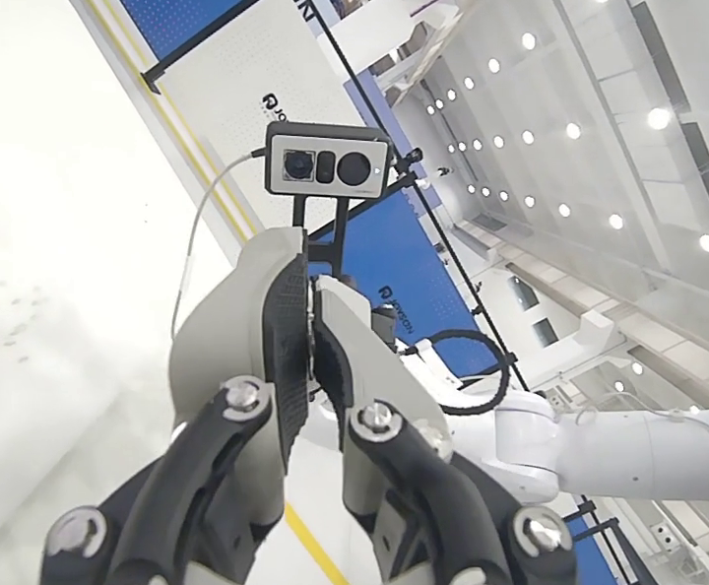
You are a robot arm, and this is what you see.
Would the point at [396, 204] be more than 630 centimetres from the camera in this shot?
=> no
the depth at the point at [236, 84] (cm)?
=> 277.8
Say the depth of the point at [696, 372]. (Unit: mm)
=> 5492
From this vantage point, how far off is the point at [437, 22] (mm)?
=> 5887
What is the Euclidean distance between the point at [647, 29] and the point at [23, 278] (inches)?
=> 219.3
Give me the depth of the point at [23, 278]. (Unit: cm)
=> 29.7
